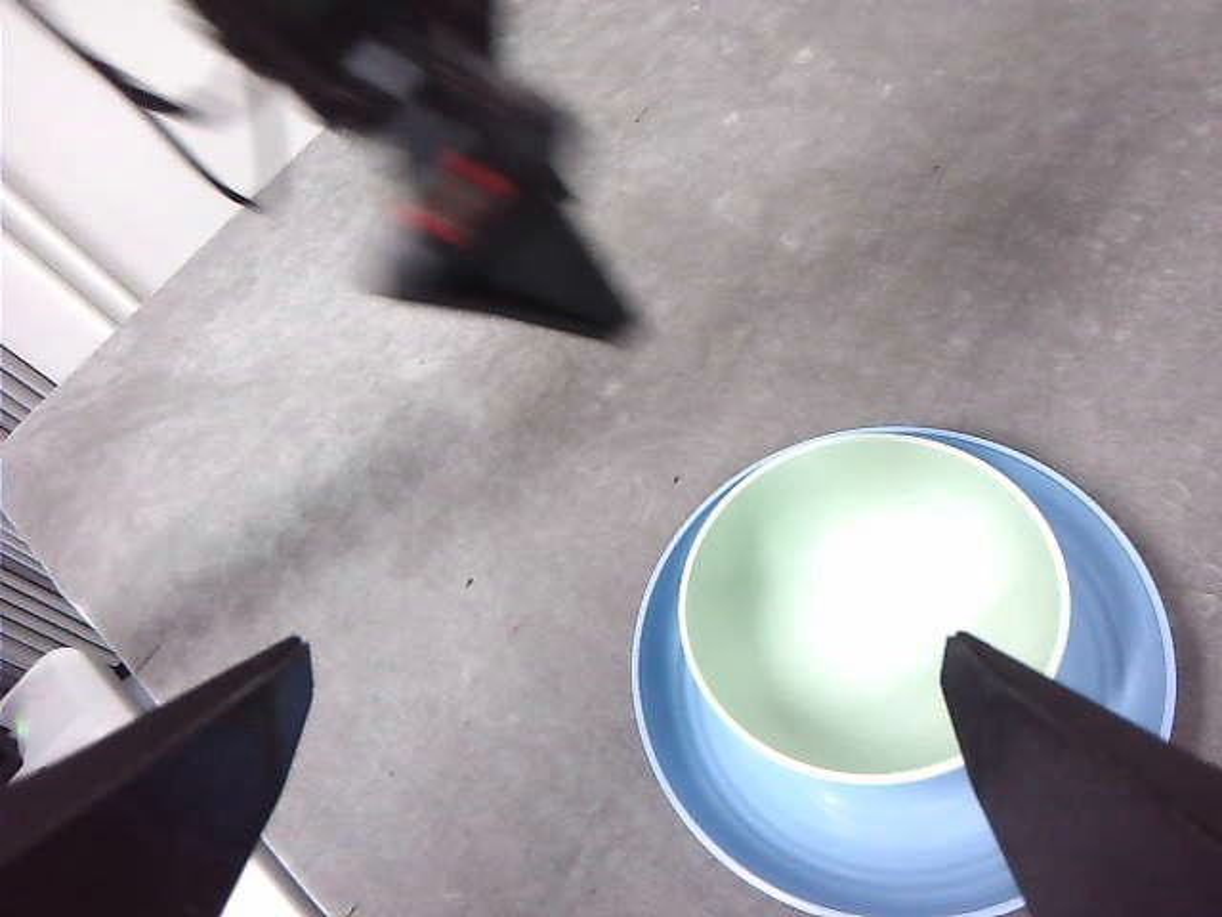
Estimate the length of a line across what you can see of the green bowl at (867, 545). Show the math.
Actual size ≈ 13.8 cm
Edges: (740, 733), (1000, 474)
Size in pixels = √((1000 - 740)² + (733 - 474)²) = 367 px
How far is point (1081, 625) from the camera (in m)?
0.328
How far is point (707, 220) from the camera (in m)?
0.549
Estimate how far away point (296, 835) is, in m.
0.409
